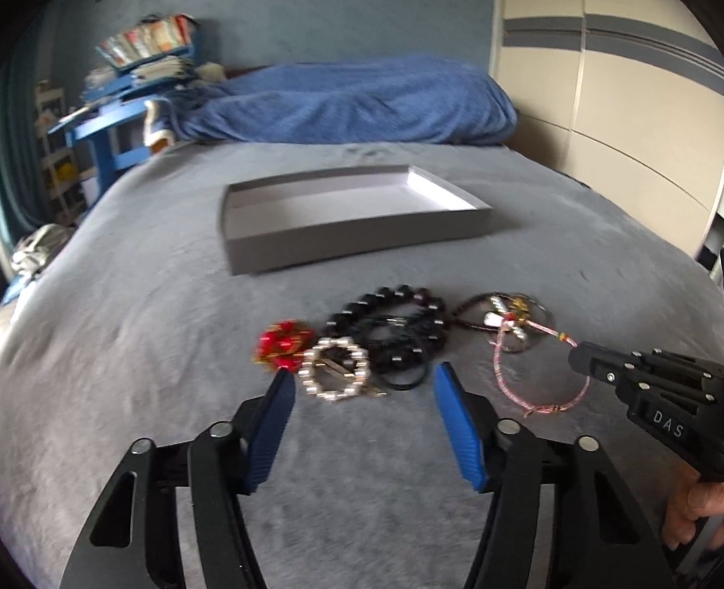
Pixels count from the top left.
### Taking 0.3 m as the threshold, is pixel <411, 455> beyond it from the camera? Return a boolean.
false

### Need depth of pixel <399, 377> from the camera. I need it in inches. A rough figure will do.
roughly 7 in

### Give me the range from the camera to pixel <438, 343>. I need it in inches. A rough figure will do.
roughly 7 in

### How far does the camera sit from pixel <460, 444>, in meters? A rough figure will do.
roughly 0.08 m

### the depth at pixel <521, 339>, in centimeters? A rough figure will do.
roughly 20 cm

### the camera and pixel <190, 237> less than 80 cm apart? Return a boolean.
true

